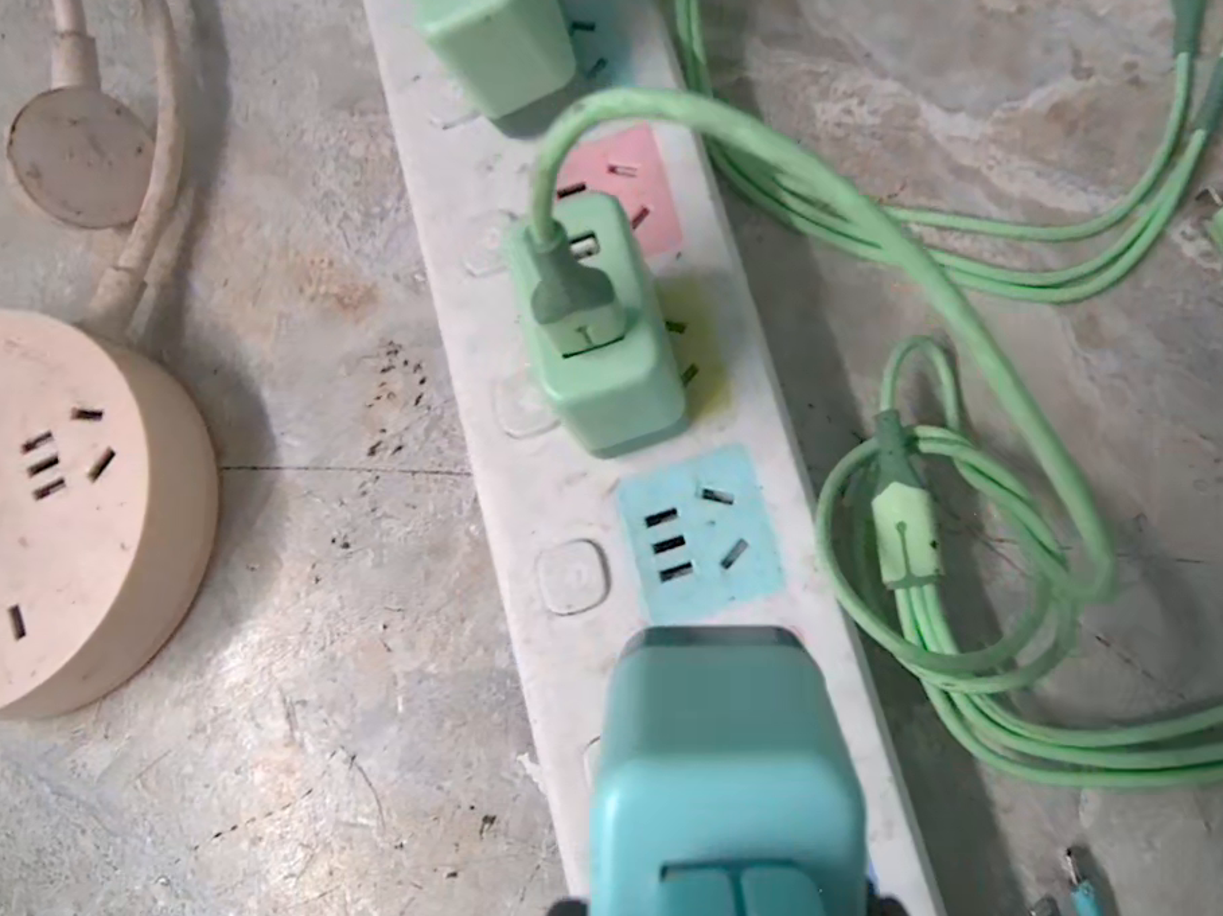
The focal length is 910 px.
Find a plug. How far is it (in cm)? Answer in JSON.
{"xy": [724, 823], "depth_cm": 8.1}
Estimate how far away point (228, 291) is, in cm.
27.0
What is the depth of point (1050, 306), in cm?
25.1
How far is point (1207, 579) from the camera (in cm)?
23.3
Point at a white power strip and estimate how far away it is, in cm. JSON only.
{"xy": [499, 474], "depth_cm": 22.2}
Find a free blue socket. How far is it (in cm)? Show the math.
Location: (688, 531)
Edge pixels: (634, 556), (768, 517)
Size in the image = sqrt((768 - 634)^2 + (556 - 517)^2) = 140 px
Physical size ≈ 3.3 cm
Distance = focal length * physical size / size in the image = 910 * 3.3 / 140 = 21.4 cm
